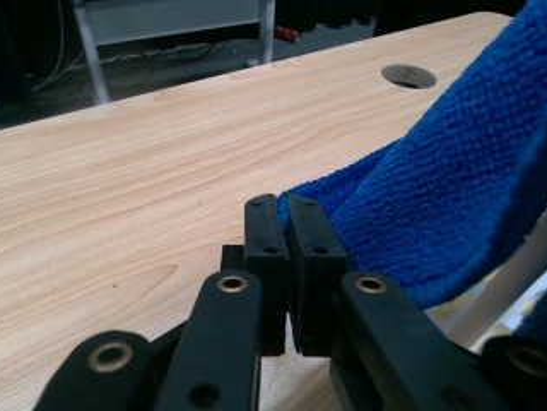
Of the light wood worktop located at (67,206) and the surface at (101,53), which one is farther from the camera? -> the surface at (101,53)
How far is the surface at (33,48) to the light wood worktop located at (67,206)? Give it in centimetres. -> 169.7 centimetres
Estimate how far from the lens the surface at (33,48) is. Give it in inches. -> 58.4 inches
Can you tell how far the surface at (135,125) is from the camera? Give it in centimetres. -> 26.9 centimetres
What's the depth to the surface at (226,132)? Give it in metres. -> 0.271 metres
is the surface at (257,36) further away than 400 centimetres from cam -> no
